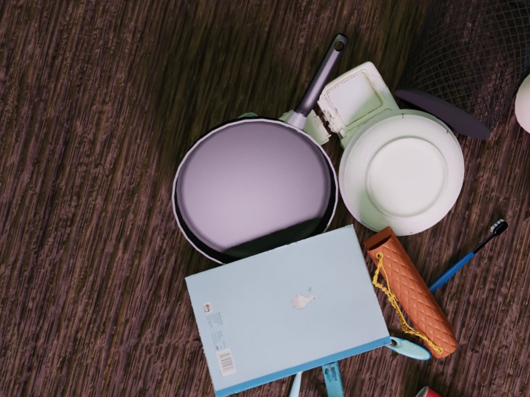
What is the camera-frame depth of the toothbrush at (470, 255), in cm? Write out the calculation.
Edges: (429, 289), (506, 221)
True size across the line of sight ≈ 15.0 cm
Size in pixels = √((506 - 429)² + (289 - 221)²) = 103 px
Focal length ≈ 680 px
Depth = focal length × true size / size in pixels = 680 × 15.0 / 103 = 99.0 cm
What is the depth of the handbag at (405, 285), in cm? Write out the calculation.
Edges: (370, 236), (445, 357)
True size across the line of sight ≈ 19.5 cm
Size in pixels = √((445 - 370)² + (357 - 236)²) = 142 px
Depth = focal length × true size / size in pixels = 680 × 19.5 / 142 = 93.4 cm
